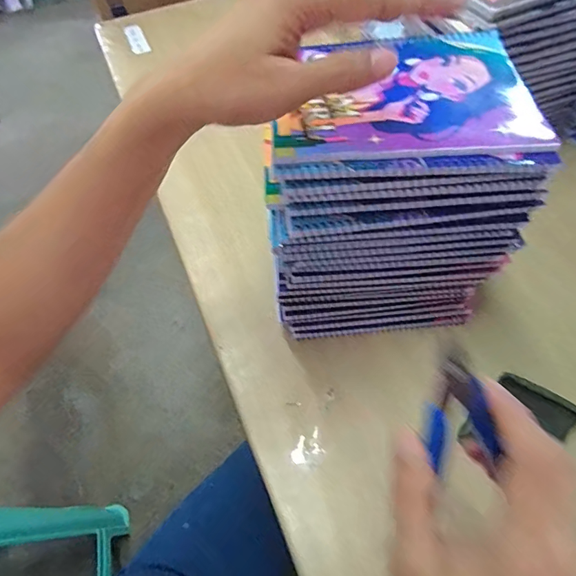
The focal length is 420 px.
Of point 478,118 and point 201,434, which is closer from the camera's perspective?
point 478,118

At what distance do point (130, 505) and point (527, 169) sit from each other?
1.383 m

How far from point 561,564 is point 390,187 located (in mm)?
226

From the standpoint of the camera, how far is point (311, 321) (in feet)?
1.460

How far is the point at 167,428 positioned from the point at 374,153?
1.246 metres

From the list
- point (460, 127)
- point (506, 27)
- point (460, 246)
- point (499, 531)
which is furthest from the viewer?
point (506, 27)

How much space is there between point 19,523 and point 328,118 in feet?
3.055

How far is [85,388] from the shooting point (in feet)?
4.618

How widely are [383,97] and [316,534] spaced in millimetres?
366

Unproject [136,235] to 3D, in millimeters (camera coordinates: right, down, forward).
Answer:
(-586, -206, 1631)

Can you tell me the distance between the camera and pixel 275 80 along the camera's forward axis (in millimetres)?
192

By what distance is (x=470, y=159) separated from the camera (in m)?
0.282

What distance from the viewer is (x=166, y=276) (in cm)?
173.5

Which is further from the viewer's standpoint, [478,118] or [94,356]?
[94,356]

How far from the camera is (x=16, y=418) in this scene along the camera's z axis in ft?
4.328

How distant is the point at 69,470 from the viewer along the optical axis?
124.8 cm

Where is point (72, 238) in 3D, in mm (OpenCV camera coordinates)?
(-125, -29, 244)

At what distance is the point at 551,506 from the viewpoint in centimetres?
17.7

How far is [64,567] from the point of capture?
118.5cm

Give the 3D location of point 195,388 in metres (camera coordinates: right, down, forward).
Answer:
(-0.305, 0.329, 1.396)

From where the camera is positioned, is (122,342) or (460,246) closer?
(460,246)

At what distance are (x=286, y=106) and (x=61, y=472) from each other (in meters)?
1.380

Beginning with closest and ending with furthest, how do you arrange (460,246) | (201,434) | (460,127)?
1. (460,127)
2. (460,246)
3. (201,434)
